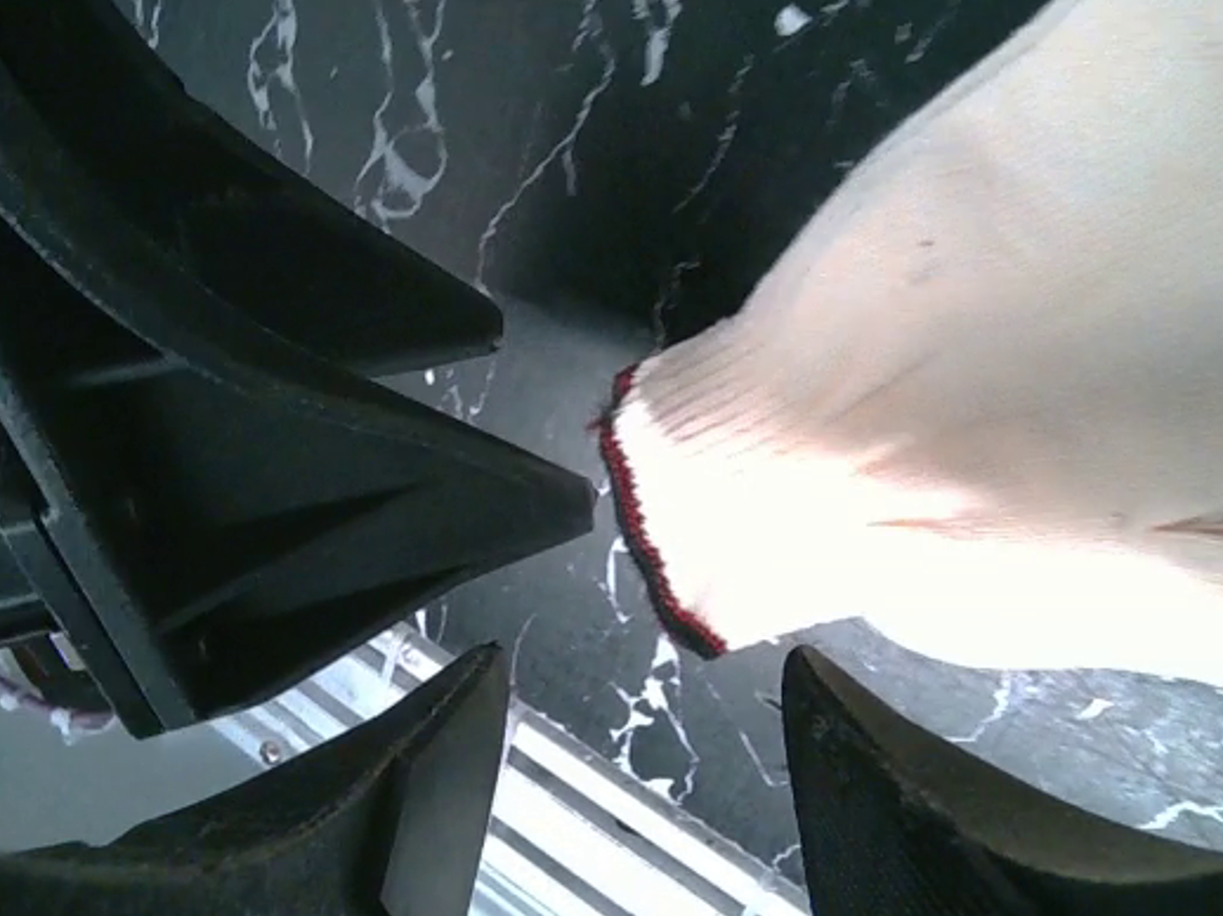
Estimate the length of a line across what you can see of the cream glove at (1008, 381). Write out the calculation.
Actual span ≈ 12.4 cm
Edges: (1008, 41), (1008, 666)
Span in pixels = 666 − 41 = 625 px
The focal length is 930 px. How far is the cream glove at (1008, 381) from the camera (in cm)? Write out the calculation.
Distance = focal length × actual span / span in pixels = 930 × 12.4 / 625 = 18.5 cm
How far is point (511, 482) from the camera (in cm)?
16.4
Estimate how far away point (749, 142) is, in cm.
20.7
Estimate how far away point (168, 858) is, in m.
0.064
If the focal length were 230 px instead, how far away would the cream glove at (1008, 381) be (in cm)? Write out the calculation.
Distance = focal length × actual span / span in pixels = 230 × 12.4 / 625 = 4.6 cm
